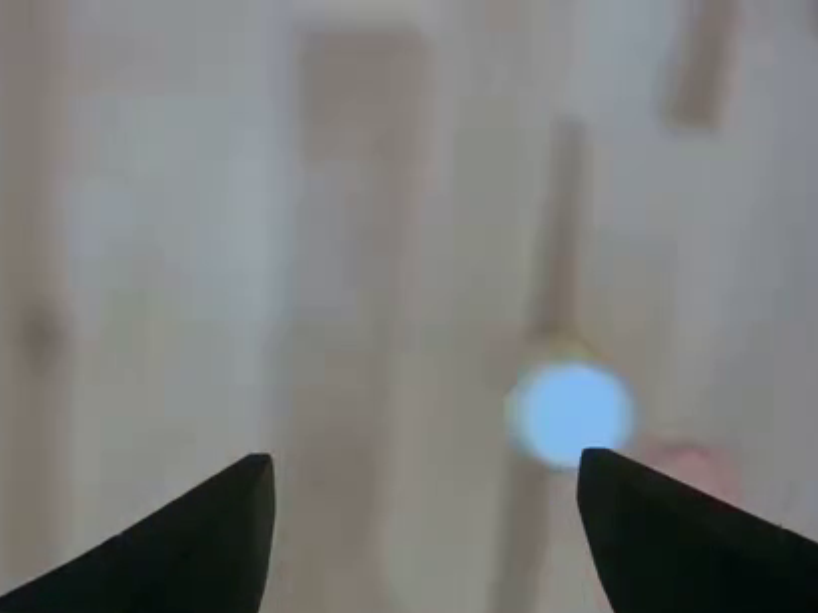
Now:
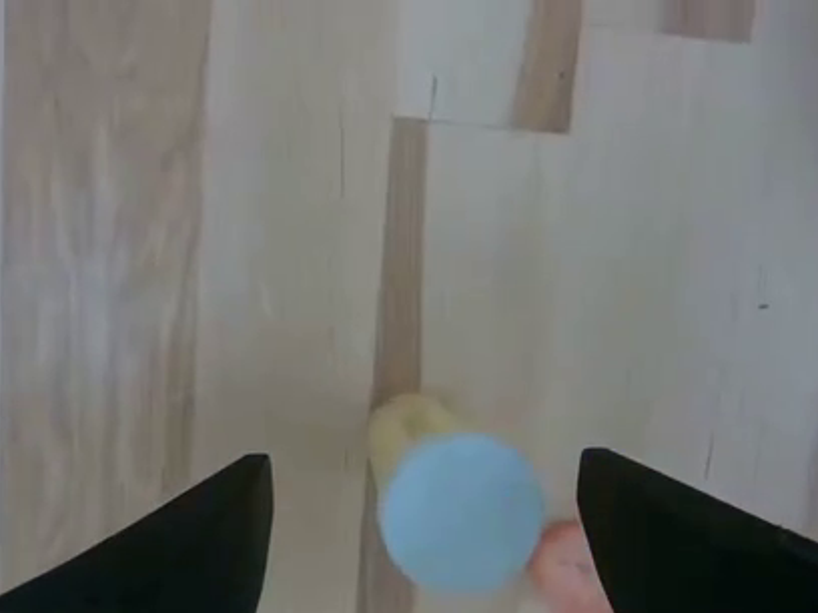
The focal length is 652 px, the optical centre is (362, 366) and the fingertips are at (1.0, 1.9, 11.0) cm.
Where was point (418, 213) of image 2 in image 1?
[578, 195]
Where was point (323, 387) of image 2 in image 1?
[495, 320]
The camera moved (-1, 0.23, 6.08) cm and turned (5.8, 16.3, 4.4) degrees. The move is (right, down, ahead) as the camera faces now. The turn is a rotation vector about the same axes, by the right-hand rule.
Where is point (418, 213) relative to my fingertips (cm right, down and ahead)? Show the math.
Same point in image 1: (578, 195)
Lens distortion: small
Corrected for the turn = (578, 195) rotated by (-5.8, -16.3, -4.4) degrees = (373, 263)
Disparity in y = 263 − 213 = 50 px
Pixels from centre = 263 − 366 = -103 px
Depth = (focal length × move down − pixels from centre × move ahead) ÷ disparity = (652 × 0.23 − (-103) × 6.08) ÷ 50 = (149.96 − (-626.24)) ÷ 50 = 776.2 ÷ 50 = 15.5 cm
Right of the camera = (x − centre x) × depth ÷ focal length = (418 − 362) × 15.5 ÷ 652 = 1.3 cm
Down from the camera = (y − centre y) × depth ÷ focal length = (213 − 366) × 15.5 ÷ 652 = -3.6 cm
Offset = (right, down, depth) − fingertips = (1.3, -3.6, 15.5) − (1.0, 1.9, 11.0) = (0.3, -5.5, 4.5) cm
Between the fingers? no
